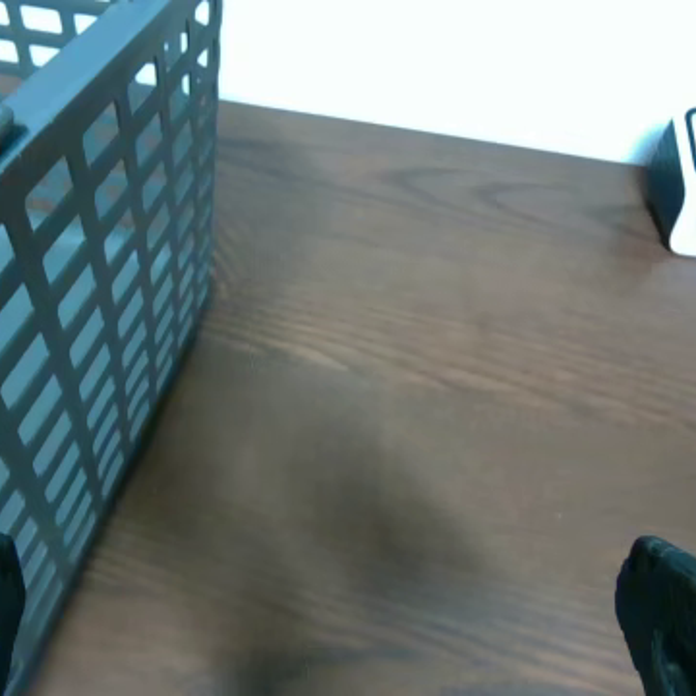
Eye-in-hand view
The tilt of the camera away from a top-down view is 40 deg.
